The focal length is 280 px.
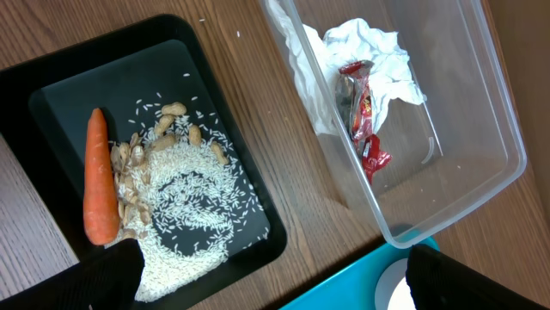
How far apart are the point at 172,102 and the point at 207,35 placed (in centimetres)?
8.5

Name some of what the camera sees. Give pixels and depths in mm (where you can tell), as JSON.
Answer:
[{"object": "carrot", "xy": [100, 176], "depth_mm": 271}, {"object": "red wrapper", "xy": [365, 113], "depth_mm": 305}, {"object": "black tray", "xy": [60, 103], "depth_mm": 280}, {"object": "clear tub", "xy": [481, 129]}]

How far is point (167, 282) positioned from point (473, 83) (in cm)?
40.9

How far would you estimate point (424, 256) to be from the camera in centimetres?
8.6

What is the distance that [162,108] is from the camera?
299 millimetres

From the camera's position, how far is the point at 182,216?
1.023ft

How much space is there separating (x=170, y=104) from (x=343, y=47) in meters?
0.209

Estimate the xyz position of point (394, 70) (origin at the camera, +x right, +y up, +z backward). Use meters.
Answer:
(0.144, 0.105, -0.340)

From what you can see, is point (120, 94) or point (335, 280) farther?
point (335, 280)

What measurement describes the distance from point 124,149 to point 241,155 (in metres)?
0.123

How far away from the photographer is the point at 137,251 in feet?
0.307

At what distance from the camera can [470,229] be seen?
41.4 cm

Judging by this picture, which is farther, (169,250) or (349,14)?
(349,14)

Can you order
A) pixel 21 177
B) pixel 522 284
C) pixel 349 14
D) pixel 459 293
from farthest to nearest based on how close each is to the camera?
1. pixel 522 284
2. pixel 349 14
3. pixel 21 177
4. pixel 459 293

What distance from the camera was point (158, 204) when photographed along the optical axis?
30.4 cm

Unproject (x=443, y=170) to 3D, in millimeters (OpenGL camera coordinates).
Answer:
(240, -21, -397)

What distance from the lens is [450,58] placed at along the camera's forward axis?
32.4 centimetres

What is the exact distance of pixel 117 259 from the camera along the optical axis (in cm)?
8.1
